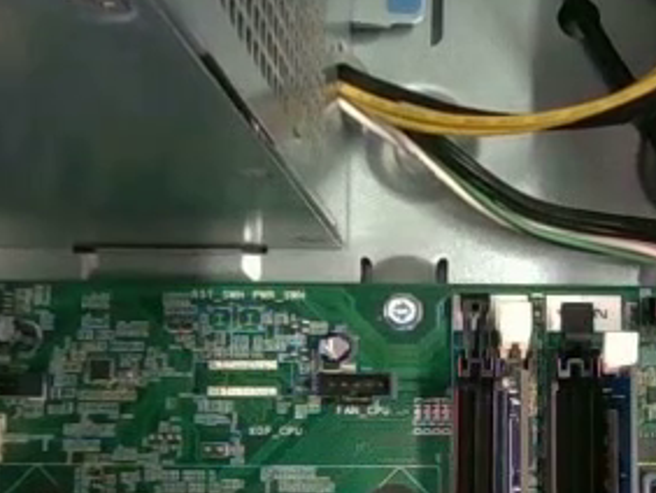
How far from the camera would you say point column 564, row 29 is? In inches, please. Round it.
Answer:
I'd estimate 9 inches.
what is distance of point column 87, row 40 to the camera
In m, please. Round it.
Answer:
Close to 0.09 metres.
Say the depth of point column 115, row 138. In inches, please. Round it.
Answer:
The camera is 5 inches from point column 115, row 138.
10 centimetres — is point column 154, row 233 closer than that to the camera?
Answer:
no
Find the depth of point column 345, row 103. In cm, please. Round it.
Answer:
20 centimetres or so.
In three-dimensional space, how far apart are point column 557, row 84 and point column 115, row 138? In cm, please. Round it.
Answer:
It's about 12 centimetres.
